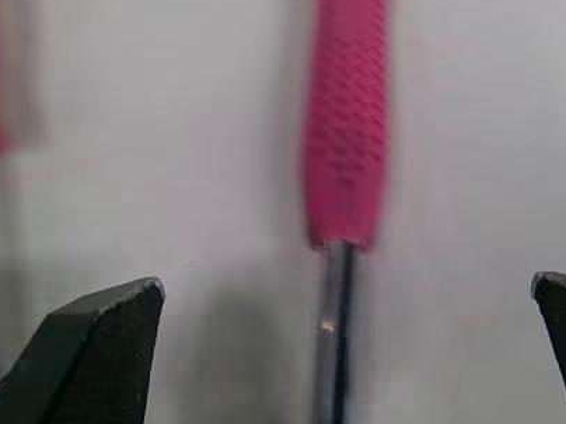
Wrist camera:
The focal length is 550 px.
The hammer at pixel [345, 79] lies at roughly fourteen centimetres from the camera.
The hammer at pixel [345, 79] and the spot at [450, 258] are five centimetres apart.
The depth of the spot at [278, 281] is twelve centimetres.
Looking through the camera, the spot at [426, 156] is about fourteen centimetres away.
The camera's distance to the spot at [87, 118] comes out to thirteen centimetres.
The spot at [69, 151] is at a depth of thirteen centimetres.
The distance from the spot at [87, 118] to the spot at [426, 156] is eight centimetres.
